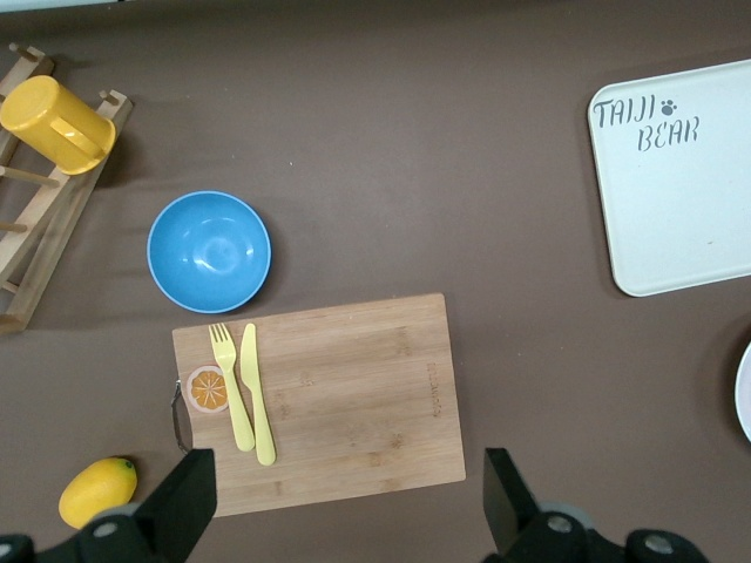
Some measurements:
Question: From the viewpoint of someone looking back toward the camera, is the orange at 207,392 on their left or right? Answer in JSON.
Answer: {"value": "right"}

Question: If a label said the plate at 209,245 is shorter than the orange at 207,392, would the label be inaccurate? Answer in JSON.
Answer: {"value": "yes"}

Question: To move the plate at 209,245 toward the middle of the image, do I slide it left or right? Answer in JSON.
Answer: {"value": "right"}

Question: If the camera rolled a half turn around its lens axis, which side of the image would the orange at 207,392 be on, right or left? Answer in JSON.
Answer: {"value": "right"}

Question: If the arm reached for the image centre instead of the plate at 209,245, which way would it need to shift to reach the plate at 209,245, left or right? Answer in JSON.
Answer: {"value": "left"}

